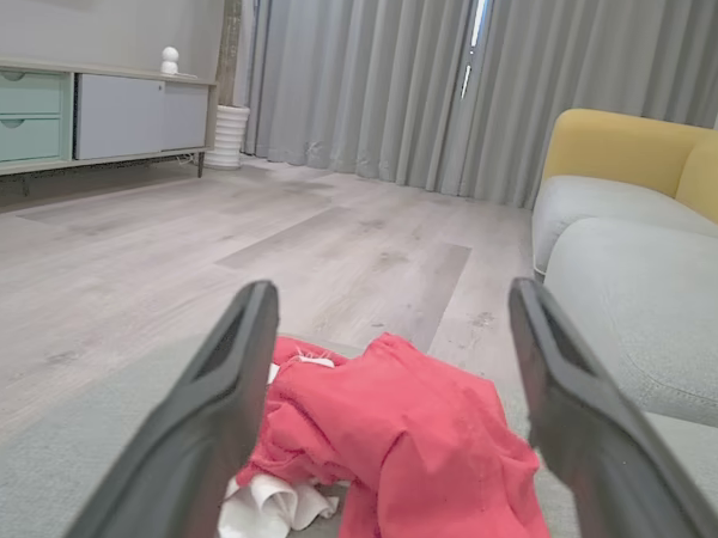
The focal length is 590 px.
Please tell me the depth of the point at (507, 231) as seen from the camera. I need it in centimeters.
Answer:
286 cm.
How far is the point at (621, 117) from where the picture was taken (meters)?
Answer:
2.67 m.
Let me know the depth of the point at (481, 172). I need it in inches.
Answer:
143 in.
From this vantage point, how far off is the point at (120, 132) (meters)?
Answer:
2.32 m.
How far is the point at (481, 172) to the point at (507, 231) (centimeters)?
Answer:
89 cm.
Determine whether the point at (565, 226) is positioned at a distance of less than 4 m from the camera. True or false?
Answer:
True.
